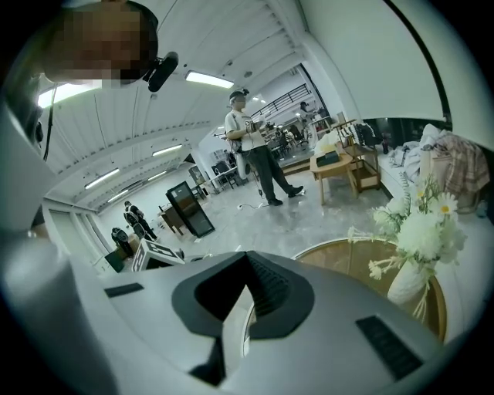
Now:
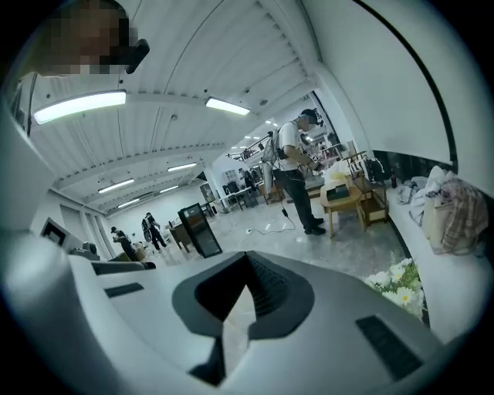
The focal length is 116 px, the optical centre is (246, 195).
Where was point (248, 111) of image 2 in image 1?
[231, 84]
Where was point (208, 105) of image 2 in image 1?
[189, 79]
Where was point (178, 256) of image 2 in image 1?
[172, 241]
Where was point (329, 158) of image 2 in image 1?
[319, 131]
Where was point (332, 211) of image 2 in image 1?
[322, 177]
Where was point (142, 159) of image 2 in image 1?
[125, 146]
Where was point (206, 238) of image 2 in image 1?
[198, 219]
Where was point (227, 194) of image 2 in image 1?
[216, 174]
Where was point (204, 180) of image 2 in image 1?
[192, 162]
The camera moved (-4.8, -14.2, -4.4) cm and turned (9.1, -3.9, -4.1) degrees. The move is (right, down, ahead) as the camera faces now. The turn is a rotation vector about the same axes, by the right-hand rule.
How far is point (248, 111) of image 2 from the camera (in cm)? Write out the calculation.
Match in image 1: (231, 84)
Lens distortion: too large to triangulate
Estimated depth ≈ 238.4 cm
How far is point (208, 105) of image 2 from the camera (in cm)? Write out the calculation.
Match in image 1: (189, 79)
Lens distortion: too large to triangulate
Estimated depth ≈ 169.1 cm
